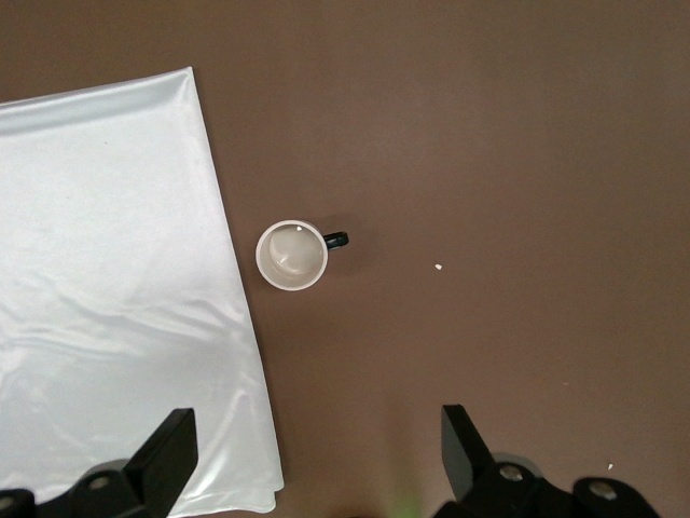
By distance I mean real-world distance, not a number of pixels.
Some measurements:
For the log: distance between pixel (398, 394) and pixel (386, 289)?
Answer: Just about 178 millimetres.
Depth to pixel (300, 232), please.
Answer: The depth is 636 millimetres.
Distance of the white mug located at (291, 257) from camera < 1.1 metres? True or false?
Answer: True
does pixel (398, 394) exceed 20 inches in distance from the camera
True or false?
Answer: True
